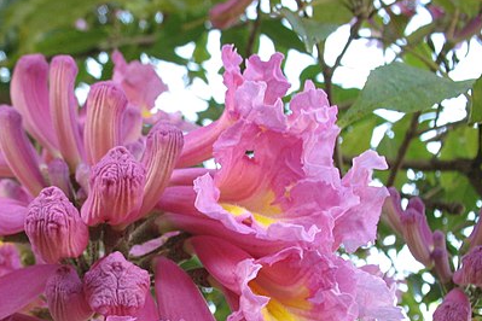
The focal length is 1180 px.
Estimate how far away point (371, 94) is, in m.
0.33
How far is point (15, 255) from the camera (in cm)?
38.2
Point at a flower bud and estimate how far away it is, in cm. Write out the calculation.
Location: (65, 109)
Edge pixels: (59, 56), (73, 169)
Apparent size = sqrt((73 - 59)^2 + (169 - 56)^2) = 114 px
True size: about 3.6 cm
Distance = focal length * true size / apparent size = 1180 * 3.6 / 114 = 37.3 cm
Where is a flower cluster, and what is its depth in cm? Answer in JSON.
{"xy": [109, 274], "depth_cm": 30.5}
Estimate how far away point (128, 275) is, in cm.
30.5
